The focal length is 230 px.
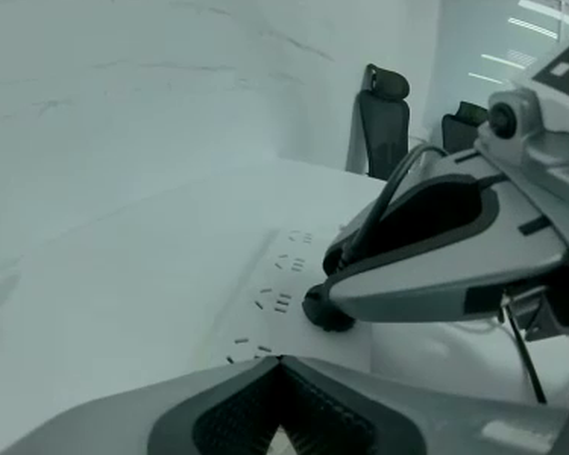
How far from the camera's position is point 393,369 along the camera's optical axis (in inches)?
5.21

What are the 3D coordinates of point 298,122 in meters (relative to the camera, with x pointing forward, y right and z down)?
(0.665, 0.041, -0.320)

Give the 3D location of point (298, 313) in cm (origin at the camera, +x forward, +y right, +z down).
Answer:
(14.0, 0.9, 5.5)

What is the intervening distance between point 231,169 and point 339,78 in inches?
25.50

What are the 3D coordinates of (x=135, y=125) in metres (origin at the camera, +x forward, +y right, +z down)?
(0.291, -0.217, -0.154)

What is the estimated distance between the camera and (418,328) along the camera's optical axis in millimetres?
163

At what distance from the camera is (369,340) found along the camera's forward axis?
0.12 m

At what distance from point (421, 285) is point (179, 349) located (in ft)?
0.49

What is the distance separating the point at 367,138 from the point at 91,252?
1192 millimetres

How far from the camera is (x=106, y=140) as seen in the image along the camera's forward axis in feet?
0.86

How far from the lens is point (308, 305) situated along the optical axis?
134 millimetres

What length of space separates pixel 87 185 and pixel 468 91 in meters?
2.68

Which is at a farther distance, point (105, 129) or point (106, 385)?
point (105, 129)

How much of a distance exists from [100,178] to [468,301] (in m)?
0.39

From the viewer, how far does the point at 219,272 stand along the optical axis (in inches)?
8.21

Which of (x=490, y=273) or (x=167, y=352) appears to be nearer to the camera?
(x=490, y=273)

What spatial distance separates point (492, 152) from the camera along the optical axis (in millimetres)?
92

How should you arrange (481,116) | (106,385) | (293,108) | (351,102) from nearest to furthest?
(106,385), (293,108), (351,102), (481,116)

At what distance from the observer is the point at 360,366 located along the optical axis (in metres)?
0.12

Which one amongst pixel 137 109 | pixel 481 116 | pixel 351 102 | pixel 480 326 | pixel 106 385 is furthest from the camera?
pixel 481 116

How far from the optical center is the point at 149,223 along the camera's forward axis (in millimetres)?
274

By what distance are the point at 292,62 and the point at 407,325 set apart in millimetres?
650
